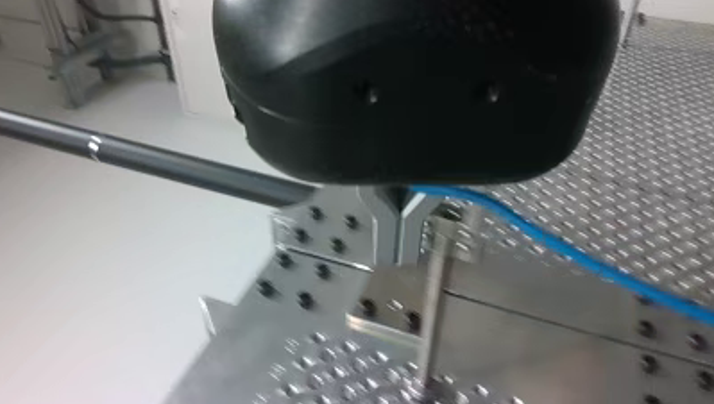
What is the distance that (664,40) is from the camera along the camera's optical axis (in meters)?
0.79

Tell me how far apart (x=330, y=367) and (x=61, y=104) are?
208.3 cm

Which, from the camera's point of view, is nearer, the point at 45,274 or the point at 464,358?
the point at 464,358

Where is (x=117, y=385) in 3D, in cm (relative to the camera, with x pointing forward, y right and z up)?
(114.7, -51.1, -39.1)

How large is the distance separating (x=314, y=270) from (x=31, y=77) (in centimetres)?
230.8

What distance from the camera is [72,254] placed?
4.789 ft

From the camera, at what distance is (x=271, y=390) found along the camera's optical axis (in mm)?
306

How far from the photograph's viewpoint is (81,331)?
126.0cm

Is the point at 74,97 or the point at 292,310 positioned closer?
the point at 292,310

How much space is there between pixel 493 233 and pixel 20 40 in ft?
8.40

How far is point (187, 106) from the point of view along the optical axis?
194.3 cm

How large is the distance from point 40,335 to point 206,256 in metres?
0.42

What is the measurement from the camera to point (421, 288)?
369mm

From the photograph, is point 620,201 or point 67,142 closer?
point 620,201

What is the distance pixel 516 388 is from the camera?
12.28 inches

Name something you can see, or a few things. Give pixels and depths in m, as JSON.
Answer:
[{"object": "thin post", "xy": [432, 304], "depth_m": 0.273}]

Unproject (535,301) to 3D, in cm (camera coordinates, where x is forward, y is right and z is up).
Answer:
(36.9, 12.2, -6.8)

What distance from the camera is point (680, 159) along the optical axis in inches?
20.65
